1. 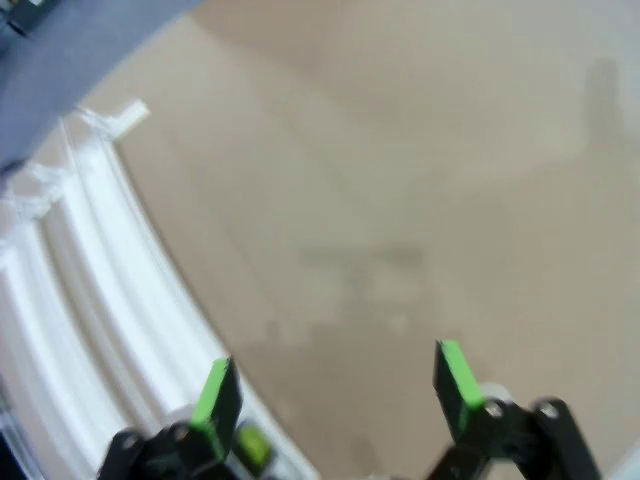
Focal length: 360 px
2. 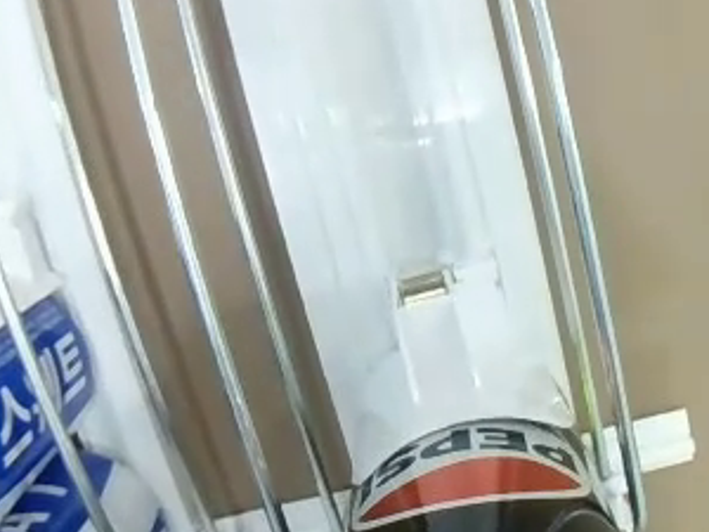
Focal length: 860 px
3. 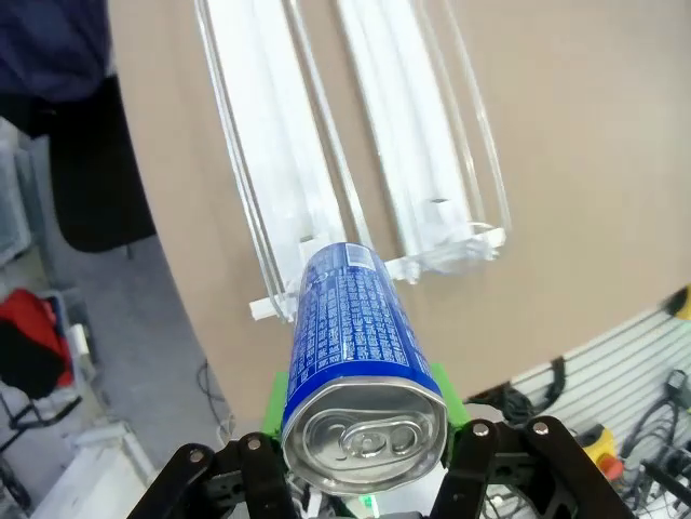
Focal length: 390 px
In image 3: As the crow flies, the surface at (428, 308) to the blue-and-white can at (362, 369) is 0.274 m.
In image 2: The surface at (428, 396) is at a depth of 0.207 m.
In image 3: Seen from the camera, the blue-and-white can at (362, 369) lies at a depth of 0.108 m.
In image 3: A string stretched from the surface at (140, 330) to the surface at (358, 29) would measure 1.268 m.
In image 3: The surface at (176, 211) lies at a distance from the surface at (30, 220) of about 1.303 m.
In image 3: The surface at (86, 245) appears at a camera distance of 0.803 m.
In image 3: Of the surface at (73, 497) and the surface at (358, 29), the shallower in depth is the surface at (358, 29).
